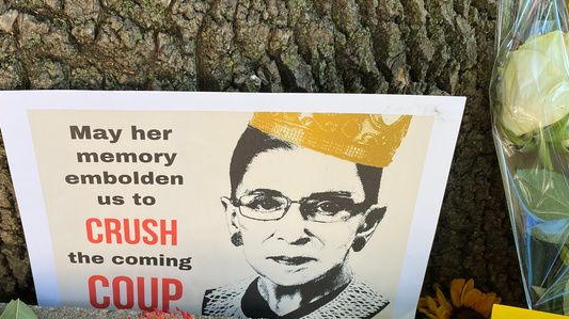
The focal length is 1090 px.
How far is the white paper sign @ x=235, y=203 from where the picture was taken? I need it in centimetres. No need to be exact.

68 cm

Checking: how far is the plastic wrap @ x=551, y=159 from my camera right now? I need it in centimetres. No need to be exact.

65 cm

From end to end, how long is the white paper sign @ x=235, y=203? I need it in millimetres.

266 mm

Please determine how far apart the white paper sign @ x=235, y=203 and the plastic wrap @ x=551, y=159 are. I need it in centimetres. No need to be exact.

19 cm

